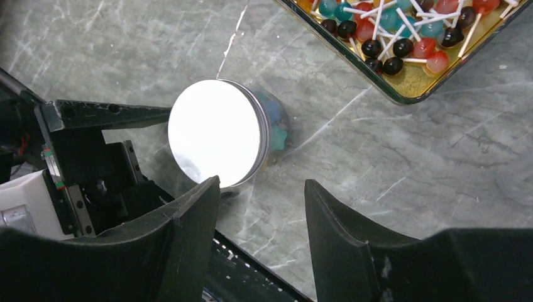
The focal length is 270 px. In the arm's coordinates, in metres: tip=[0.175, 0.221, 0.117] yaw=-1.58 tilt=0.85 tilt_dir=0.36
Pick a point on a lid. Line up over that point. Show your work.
Lid: at (214, 122)
Going straight down, the gripper lands at: (311, 160)
Gap right in the image ~ -0.055 m
Gap up in the image ~ 0.034 m
Image right, in the arm's axes = (cos(yaw), sin(yaw)) = (cos(-1.58), sin(-1.58)) = (-0.009, -1.000)
Image up, in the arm's axes = (-sin(yaw), cos(yaw)) = (1.000, -0.009)
Move = gap right * image right + gap up * image up = -0.055 * (-0.009, -1.000) + 0.034 * (1.000, -0.009) = (0.034, 0.055) m
New position = tip + move = (0.175, 0.221) + (0.034, 0.055) = (0.209, 0.276) m
Distance to move = sqrt(0.034**2 + 0.055**2) = 0.065 m
Lined up already (within 0.02 m)? 0.065 >= 0.02, so no
